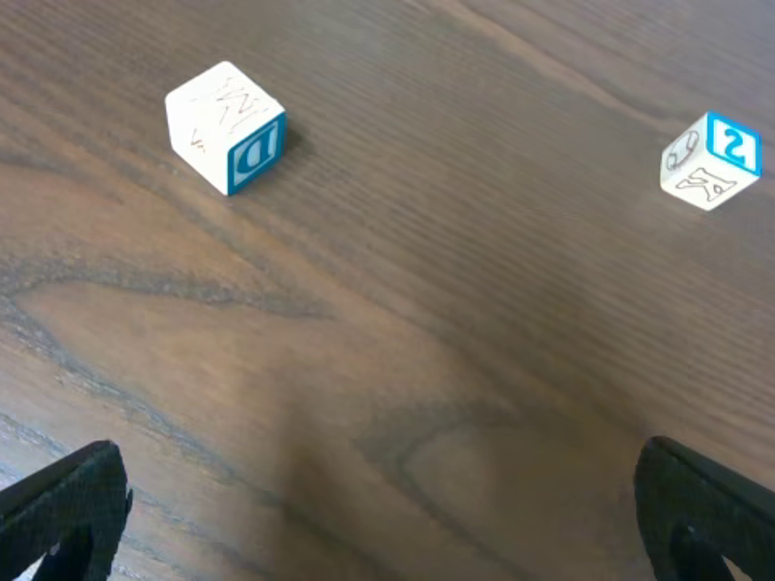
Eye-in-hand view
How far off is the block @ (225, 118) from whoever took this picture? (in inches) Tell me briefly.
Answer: The distance from the camera to the block @ (225, 118) is 7 in.
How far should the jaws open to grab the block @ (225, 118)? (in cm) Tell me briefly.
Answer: To fit around the block @ (225, 118), the fingers should spread 4 cm.
